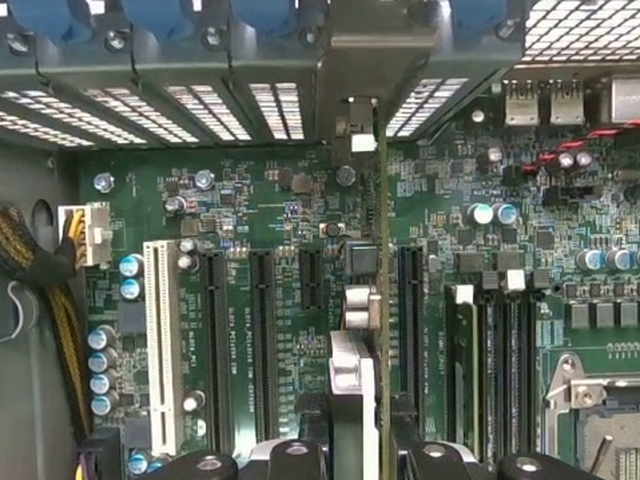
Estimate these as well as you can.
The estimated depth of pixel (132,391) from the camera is 22 cm.
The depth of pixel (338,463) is 13 cm.
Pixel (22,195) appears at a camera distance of 19 cm.
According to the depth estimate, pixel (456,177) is 22 cm from the camera.
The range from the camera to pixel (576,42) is 16 cm.
